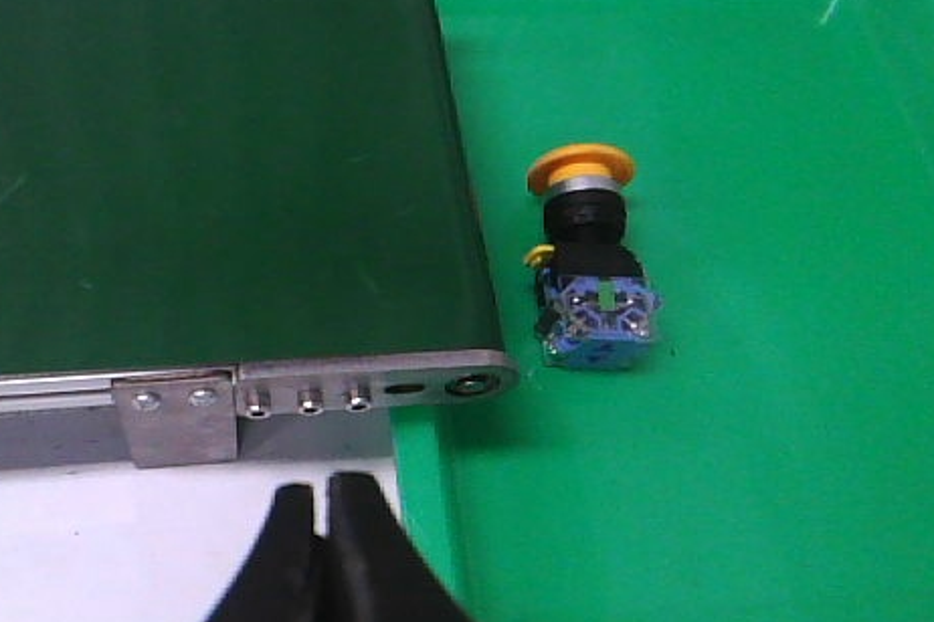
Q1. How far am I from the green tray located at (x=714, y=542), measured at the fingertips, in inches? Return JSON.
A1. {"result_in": 9.5}

